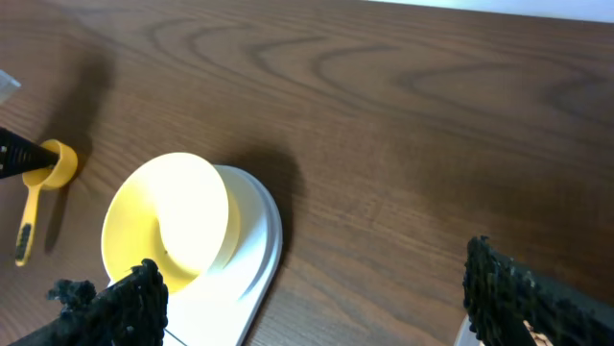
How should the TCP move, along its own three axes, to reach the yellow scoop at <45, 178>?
0.334 m left, 0.101 m down, 0.282 m forward
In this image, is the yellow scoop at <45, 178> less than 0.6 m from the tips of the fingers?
Yes
